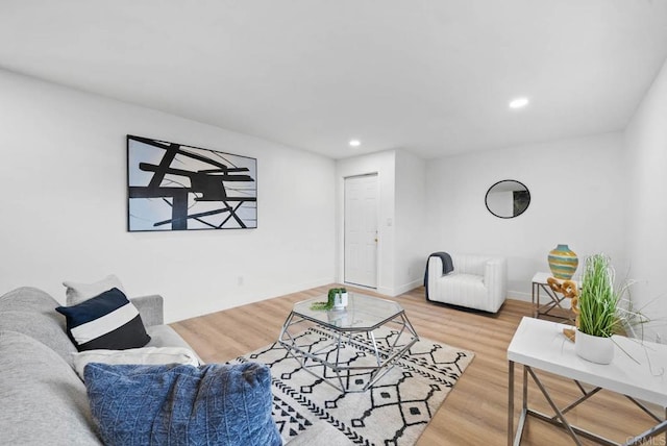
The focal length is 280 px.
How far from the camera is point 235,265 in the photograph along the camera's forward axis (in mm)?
3629

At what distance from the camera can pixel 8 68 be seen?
2.14 m

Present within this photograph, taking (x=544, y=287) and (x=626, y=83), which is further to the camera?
(x=544, y=287)

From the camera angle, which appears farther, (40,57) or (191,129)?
(191,129)

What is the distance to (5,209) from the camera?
7.20ft

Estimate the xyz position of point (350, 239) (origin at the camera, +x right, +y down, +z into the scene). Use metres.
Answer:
(0.31, 0.29, 4.95)

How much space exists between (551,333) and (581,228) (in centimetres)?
320

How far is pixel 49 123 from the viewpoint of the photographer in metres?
2.36

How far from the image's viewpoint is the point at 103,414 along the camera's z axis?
2.04 ft

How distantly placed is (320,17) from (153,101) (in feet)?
6.69

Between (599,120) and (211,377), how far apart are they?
4334 millimetres

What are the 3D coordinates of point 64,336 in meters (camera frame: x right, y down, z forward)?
(-1.18, 0.50, 1.21)

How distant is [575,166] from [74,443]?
16.6 ft

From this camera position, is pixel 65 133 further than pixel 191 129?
No

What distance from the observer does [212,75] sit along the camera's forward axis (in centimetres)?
223

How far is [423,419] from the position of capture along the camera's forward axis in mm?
1641

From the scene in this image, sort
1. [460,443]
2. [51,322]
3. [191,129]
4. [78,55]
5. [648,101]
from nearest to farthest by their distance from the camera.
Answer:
[51,322], [460,443], [78,55], [648,101], [191,129]

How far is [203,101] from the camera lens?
271 cm

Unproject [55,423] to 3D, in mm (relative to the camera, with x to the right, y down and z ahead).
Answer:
(-555, 401, 552)

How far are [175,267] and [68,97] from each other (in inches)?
72.2

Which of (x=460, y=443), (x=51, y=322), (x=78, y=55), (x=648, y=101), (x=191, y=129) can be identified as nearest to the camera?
(x=51, y=322)

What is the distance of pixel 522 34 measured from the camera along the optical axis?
171 centimetres

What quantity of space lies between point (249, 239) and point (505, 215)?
3823 millimetres
